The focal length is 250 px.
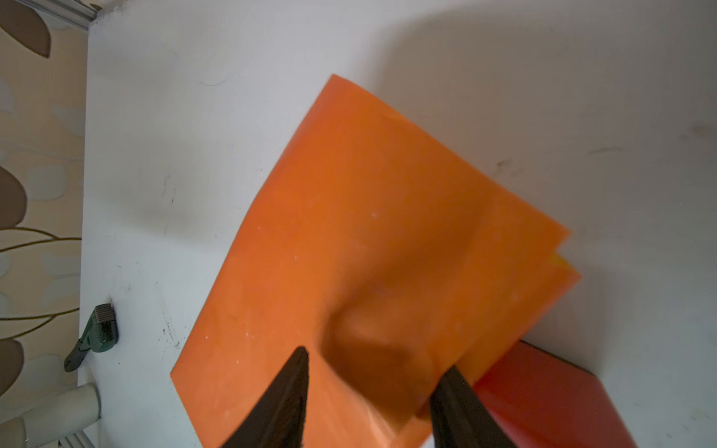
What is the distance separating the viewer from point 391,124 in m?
0.10

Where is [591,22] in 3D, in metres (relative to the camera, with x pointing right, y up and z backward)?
(0.112, 0.092, -0.125)

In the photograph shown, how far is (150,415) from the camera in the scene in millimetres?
352

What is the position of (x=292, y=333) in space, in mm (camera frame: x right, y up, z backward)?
(-34, -50, -116)

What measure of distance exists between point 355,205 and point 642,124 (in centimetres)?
13.9

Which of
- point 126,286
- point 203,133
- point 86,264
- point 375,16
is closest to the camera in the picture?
point 375,16

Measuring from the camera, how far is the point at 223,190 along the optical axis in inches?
10.58

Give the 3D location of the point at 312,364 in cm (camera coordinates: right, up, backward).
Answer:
(-2.3, -5.8, -10.6)

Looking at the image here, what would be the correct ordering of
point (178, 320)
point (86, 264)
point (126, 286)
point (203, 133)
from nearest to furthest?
1. point (203, 133)
2. point (178, 320)
3. point (126, 286)
4. point (86, 264)

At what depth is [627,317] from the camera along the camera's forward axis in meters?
0.12

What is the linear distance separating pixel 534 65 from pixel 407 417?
0.17 metres

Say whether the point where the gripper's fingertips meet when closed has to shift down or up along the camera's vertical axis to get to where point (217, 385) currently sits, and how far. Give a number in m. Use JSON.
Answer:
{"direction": "down", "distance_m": 0.041}

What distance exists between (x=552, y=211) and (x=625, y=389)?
8.6 cm

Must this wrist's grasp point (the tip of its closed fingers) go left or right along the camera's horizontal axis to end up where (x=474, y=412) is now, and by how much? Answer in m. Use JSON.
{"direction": "right", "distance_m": 0.030}

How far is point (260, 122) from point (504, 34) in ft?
0.68

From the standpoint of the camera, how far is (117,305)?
400 mm

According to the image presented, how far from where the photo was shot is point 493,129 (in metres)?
0.15

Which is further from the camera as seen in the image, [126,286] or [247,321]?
[126,286]

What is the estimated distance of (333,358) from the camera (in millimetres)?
102

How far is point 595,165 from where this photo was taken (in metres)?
0.12

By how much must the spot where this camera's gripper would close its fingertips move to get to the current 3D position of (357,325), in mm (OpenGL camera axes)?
(-3, 11, -5)

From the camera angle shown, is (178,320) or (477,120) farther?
(178,320)

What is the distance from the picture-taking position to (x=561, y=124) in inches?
5.15

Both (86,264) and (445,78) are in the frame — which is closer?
(445,78)

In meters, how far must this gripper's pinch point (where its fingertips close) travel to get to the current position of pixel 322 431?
0.04

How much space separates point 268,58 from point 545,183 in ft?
0.81

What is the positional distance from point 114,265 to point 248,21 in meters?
0.42
